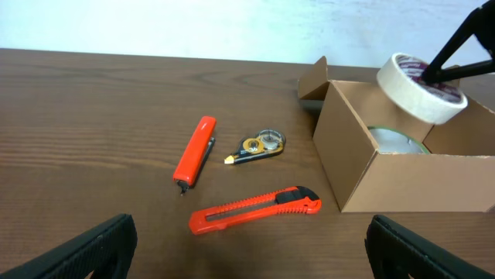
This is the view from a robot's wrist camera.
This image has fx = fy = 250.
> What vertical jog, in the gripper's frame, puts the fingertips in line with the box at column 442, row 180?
Down 7.7cm.
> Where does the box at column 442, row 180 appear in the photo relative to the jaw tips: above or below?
Above.
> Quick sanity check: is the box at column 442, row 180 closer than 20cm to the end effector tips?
Nope.
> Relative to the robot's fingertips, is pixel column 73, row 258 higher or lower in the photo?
Lower.
